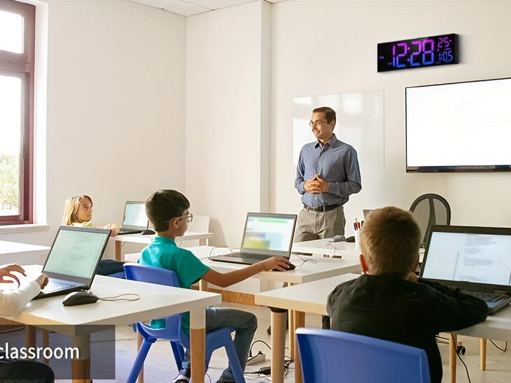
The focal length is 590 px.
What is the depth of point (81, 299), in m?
2.039
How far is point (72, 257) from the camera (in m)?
2.352
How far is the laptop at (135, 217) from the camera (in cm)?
539.5
